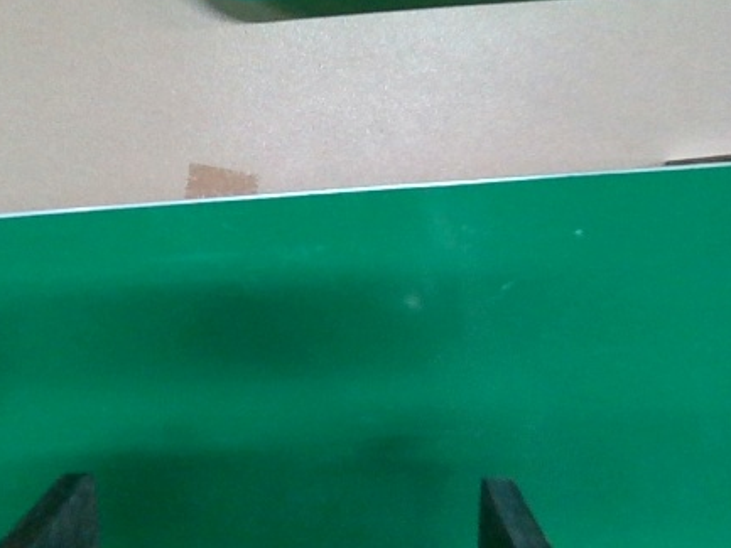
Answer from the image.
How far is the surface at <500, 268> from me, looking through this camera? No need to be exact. 8 inches
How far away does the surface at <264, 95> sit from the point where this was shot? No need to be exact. 10 inches
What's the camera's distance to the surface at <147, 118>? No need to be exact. 10 inches
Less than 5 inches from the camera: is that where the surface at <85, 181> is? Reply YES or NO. NO
